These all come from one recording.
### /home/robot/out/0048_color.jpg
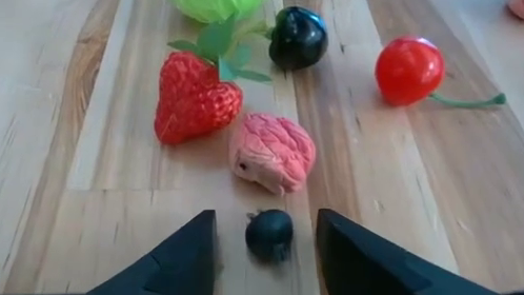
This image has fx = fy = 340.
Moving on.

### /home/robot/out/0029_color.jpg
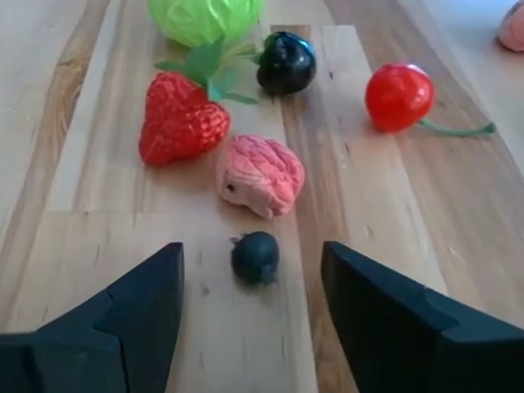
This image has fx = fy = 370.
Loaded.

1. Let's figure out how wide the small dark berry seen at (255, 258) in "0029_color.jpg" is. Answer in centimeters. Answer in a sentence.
The physical width of the small dark berry seen at (255, 258) in "0029_color.jpg" comes out to 1.4 cm.
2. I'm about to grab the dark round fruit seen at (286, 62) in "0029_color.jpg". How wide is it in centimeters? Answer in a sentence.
To fit around the dark round fruit seen at (286, 62) in "0029_color.jpg", the fingers should spread 2.3 cm.
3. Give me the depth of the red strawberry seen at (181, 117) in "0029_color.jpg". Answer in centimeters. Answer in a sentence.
The distance between the lens and the red strawberry seen at (181, 117) in "0029_color.jpg" is 12.2 cm.
